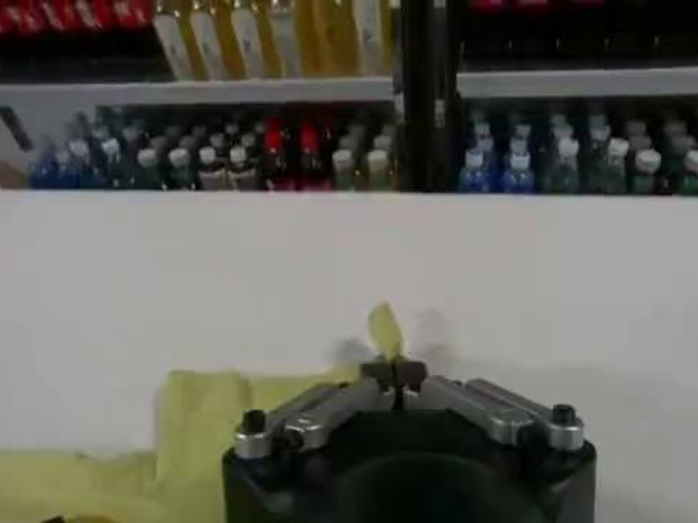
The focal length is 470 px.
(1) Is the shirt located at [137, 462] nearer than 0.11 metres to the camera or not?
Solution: no
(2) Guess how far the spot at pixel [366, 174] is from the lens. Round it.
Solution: around 0.93 metres
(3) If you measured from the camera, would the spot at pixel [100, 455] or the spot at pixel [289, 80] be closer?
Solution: the spot at pixel [100, 455]
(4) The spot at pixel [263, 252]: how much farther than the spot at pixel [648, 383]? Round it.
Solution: around 0.12 metres
